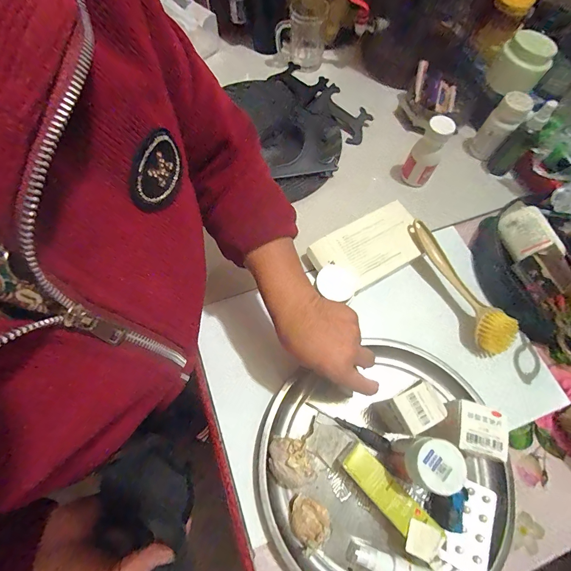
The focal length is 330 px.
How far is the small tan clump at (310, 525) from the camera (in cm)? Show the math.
Opposite edges: (310, 497), (310, 548)
True size parallel to the image plane ~ 5.6 cm
Size in pixels = 548 - 497 = 51 px
Depth = focal length * true size / size in pixels = 330 * 5.6 / 51 = 36.2 cm
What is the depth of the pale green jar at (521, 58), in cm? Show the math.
Opposite edges: (545, 35), (496, 92)
True size parallel to the image plane ~ 13.0 cm
Size in pixels = sqrt((545 - 496)**2 + (92 - 35)**2) = 75 px
Depth = focal length * true size / size in pixels = 330 * 13.0 / 75 = 57.2 cm
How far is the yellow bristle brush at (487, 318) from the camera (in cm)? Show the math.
Opposite edges: (417, 219), (499, 354)
True size parallel to the image plane ~ 23.1 cm
Size in pixels = sqrt((499 - 417)**2 + (354 - 219)**2) = 158 px
Depth = focal length * true size / size in pixels = 330 * 23.1 / 158 = 48.2 cm
